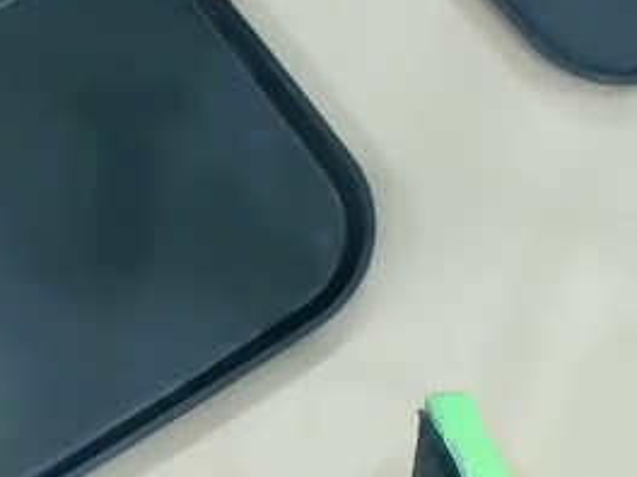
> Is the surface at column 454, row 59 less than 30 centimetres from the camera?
nope
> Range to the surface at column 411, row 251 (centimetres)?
42.3 centimetres
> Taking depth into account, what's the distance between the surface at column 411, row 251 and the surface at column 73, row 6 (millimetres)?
227 millimetres
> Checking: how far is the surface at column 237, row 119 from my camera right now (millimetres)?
439 millimetres
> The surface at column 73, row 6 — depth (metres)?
0.458 metres
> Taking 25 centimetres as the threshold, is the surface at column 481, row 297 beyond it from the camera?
yep
